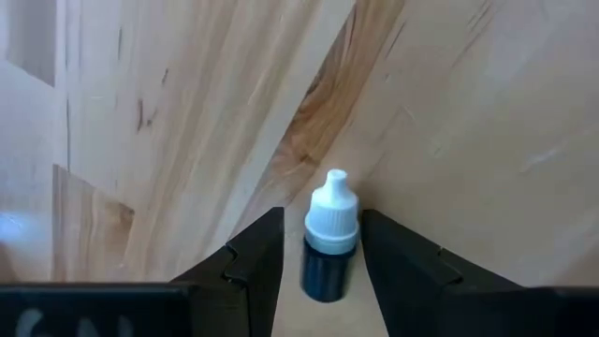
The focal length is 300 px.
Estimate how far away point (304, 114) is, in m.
0.091
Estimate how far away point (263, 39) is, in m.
0.084
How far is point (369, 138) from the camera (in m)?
0.089
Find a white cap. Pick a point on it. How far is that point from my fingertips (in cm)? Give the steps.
Where the fingertips would meet: at (329, 224), depth ~ 11.0 cm
White cap: at (331, 216), depth ~ 9.2 cm
Ahead = object depth - fingertip depth = 9.2 - 11.0 = -1.8 cm
Right of the fingertips ~ -0.1 cm
Down from the fingertips ~ -0.5 cm
Distance = sqrt(ahead**2 + right**2 + down**2) = sqrt((-1.8)**2 + (-0.1)**2 + (-0.5)**2) = 1.9 cm
